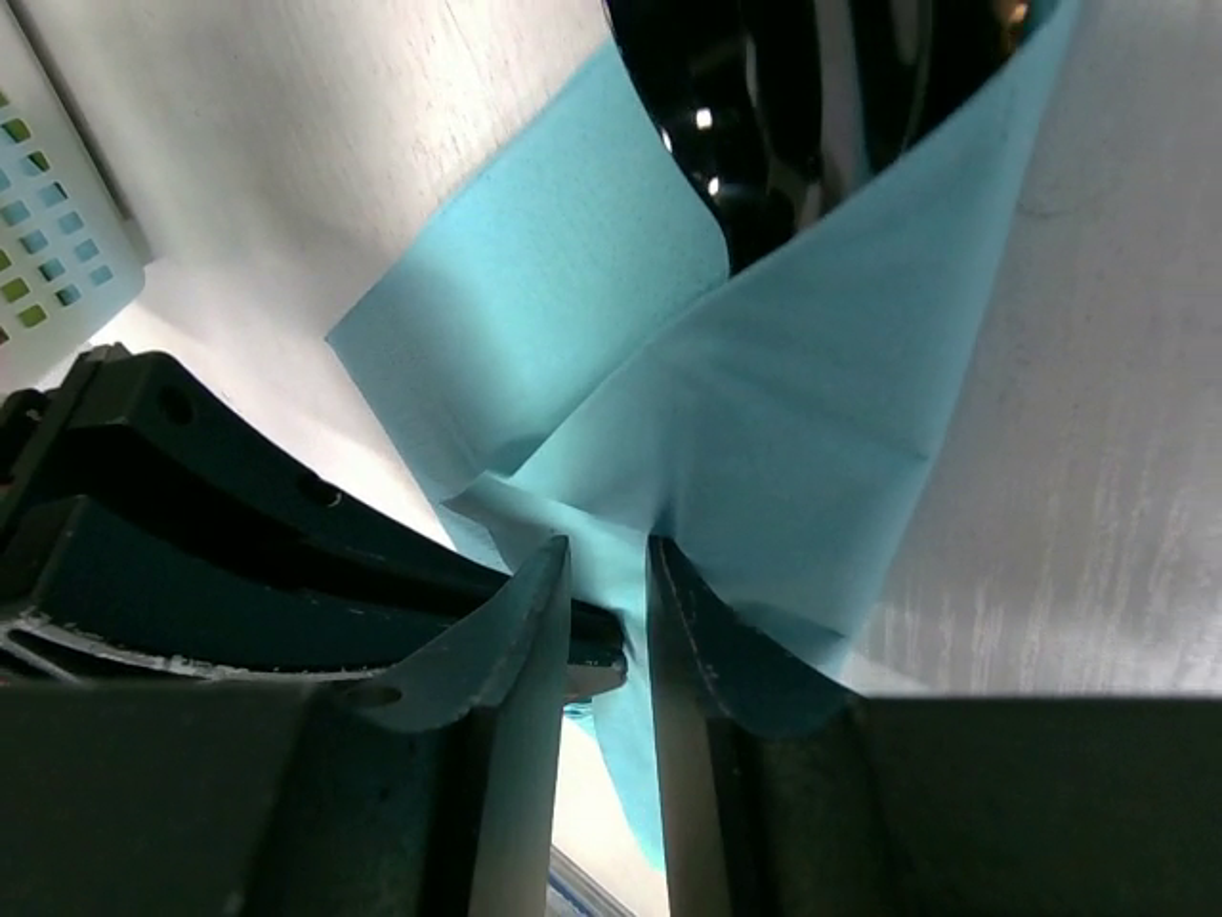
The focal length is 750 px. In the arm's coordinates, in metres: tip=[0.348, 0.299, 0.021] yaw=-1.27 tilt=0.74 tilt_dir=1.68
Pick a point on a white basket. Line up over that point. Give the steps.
White basket: pixel (69, 266)
Going straight down, the gripper lands at: (642, 510)
Offset right in the picture ≈ -0.236 m
Offset up in the picture ≈ -0.015 m (as if seen from straight overhead; perspective puts the point's pixel above the landing spot)
Picture right, in the arm's axes = (cos(yaw), sin(yaw)) = (cos(-1.27), sin(-1.27)) = (0.296, -0.955)
Picture up, in the arm's axes = (-sin(yaw), cos(yaw)) = (0.955, 0.296)
Move = offset right × picture right + offset up × picture up = -0.236 × (0.296, -0.955) + (-0.015) × (0.955, 0.296) = (-0.084, 0.221) m
Goal = tip + move = (0.348, 0.299) + (-0.084, 0.221) = (0.264, 0.520) m
Length of the move = √((-0.084)² + 0.221²) = 0.236 m
Lined up to begin with (within 0.02 m)? 0.236 ≥ 0.02, so no
